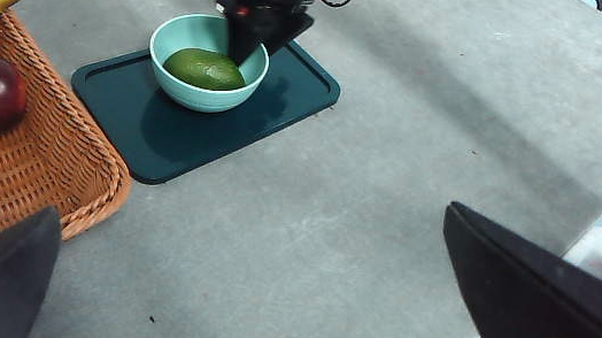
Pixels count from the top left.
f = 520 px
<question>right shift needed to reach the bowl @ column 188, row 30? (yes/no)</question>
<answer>no</answer>
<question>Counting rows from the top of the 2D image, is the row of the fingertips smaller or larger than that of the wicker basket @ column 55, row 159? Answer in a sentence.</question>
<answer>The row number is larger for the fingertips.</answer>
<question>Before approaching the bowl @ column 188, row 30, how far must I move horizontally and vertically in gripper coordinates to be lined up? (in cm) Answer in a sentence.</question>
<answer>To center the bowl @ column 188, row 30 on the tool axis, the gripper moves 7.0 centimetres left and 5.9 centimetres down.</answer>
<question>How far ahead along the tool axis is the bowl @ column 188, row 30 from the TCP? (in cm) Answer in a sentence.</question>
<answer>Measured along the approach axis, the fingertips are short of the bowl @ column 188, row 30 by 43.4 centimetres.</answer>
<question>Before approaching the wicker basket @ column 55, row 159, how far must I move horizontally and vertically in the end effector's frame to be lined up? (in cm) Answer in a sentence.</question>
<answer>To center the wicker basket @ column 55, row 159 on the tool axis, the gripper moves 16.9 centimetres left and 13.5 centimetres down.</answer>
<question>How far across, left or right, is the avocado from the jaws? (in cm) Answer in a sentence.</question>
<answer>The left-right offset of the avocado with respect to the end effector is 5.1 centimetres left.</answer>
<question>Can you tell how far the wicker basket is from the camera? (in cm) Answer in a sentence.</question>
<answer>The distance from the camera to the wicker basket is 44.1 centimetres.</answer>
